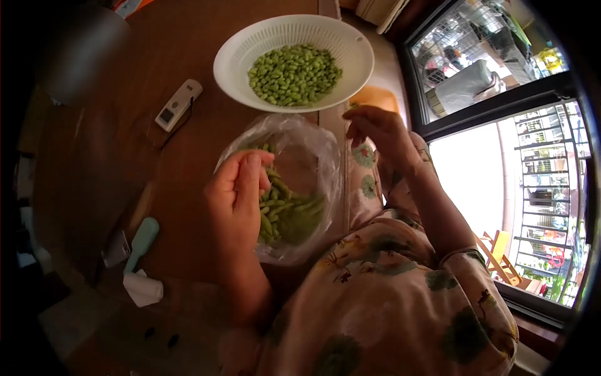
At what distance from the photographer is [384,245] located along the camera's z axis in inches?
13.56

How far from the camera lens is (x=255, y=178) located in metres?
0.188

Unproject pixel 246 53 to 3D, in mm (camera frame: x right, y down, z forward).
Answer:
(-120, -293, 288)

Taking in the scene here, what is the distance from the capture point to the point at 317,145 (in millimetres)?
342

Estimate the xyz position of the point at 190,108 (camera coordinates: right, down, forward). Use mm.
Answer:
(-239, -189, 313)

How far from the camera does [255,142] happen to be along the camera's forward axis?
1.076ft

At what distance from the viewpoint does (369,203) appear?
0.421 metres

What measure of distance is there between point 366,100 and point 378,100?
0.072 meters

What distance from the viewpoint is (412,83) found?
0.861 m

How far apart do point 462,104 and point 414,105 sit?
1.140ft

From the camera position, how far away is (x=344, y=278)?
0.270m

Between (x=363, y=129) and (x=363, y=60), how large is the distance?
156 millimetres

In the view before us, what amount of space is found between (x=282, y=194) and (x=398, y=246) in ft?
0.800

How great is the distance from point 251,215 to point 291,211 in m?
0.164

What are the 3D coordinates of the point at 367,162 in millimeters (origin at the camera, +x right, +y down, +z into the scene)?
(139, -84, 416)

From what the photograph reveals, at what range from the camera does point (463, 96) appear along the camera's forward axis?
2.409ft

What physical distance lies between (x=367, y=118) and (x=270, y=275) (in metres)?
0.292

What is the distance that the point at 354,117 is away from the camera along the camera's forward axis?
0.896 feet
